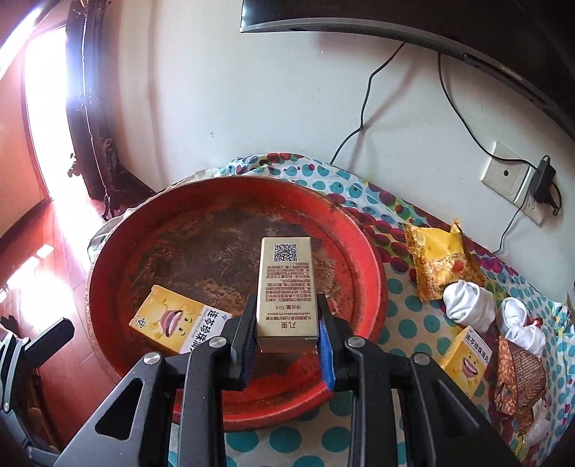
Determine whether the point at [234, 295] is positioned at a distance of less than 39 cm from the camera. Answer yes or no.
yes
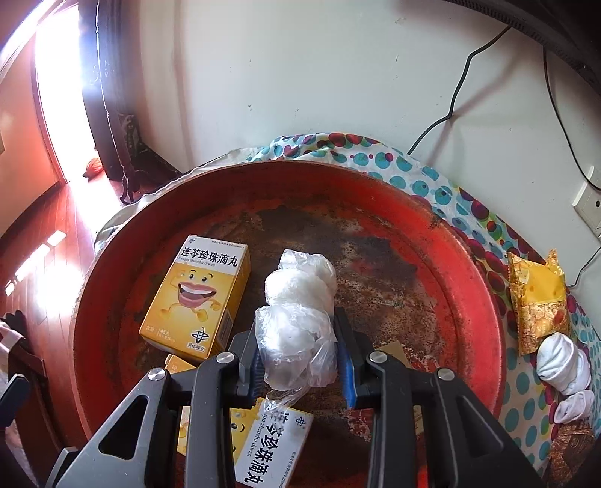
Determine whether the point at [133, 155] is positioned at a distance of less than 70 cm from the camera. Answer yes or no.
no
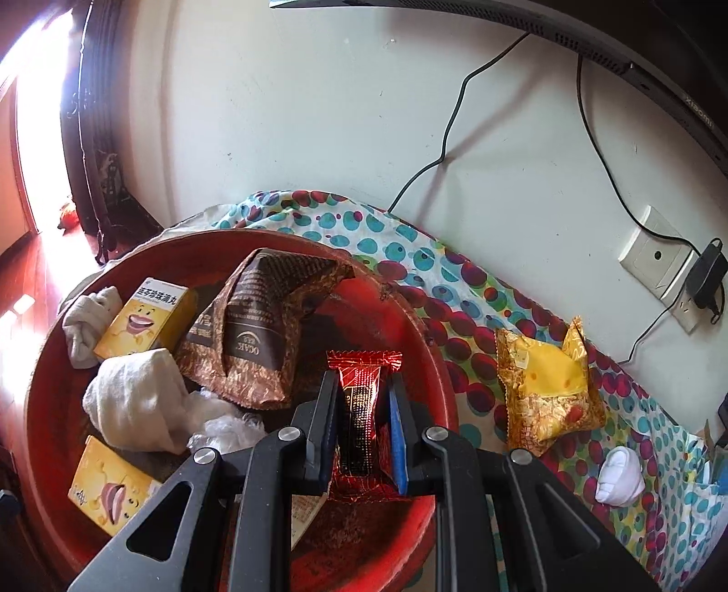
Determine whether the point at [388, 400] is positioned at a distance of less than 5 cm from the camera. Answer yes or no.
no
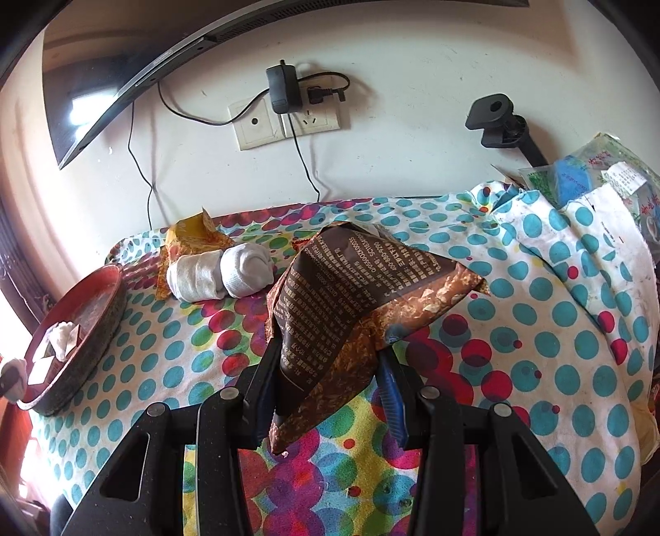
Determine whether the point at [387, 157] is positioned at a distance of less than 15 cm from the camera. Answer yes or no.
no
